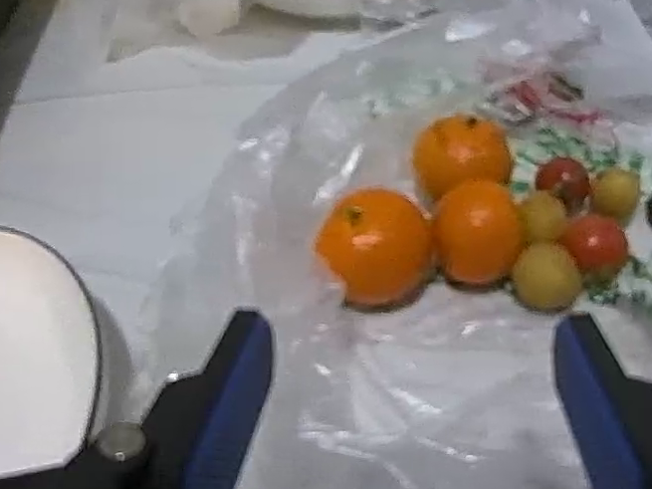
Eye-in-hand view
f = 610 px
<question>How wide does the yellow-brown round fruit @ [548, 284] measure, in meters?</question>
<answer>0.03 m</answer>
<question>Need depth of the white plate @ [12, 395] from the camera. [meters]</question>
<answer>0.18 m</answer>
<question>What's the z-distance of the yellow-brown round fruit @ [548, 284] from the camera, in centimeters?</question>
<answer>22 cm</answer>
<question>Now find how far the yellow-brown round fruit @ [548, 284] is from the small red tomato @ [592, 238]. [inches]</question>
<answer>1 in</answer>
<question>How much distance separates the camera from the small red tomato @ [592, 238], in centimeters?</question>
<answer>23 cm</answer>
